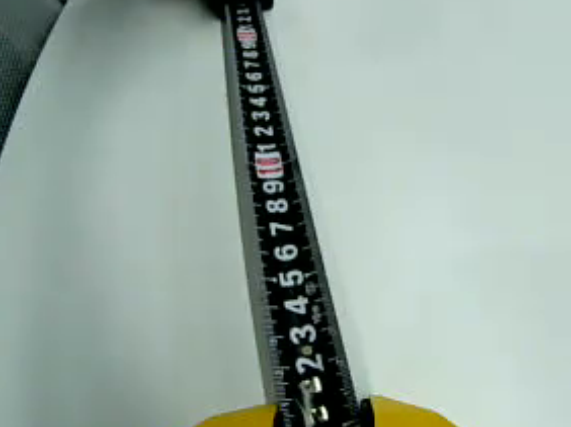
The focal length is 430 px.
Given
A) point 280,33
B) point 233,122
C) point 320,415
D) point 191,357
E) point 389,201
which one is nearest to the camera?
point 320,415

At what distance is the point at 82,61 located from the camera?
24.3cm

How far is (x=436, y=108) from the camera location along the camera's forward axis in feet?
0.607

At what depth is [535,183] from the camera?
0.519 ft

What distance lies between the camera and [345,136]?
0.182 metres

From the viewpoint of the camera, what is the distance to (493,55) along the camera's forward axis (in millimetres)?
201

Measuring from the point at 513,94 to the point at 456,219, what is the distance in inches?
3.28

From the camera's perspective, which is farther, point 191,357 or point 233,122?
point 233,122

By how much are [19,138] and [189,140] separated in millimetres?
114

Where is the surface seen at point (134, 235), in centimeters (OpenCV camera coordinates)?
(-6.2, 1.0, 16.8)

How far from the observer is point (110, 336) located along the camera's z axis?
146 mm

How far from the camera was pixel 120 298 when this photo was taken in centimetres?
15.4

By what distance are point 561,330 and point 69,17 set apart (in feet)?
1.222

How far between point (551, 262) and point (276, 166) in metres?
0.116

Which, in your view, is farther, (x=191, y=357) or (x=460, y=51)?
(x=460, y=51)

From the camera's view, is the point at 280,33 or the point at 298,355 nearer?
the point at 298,355

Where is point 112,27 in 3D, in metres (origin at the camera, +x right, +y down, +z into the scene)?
(-0.122, -0.126, 0.260)

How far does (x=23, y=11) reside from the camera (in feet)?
0.955

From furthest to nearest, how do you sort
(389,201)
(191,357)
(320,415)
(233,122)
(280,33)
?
1. (280,33)
2. (233,122)
3. (389,201)
4. (191,357)
5. (320,415)

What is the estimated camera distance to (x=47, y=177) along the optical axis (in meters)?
0.192

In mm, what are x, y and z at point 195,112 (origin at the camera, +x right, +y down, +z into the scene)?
(-44, -49, 201)

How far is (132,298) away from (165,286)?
0.014 m

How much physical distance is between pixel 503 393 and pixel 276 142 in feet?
0.433
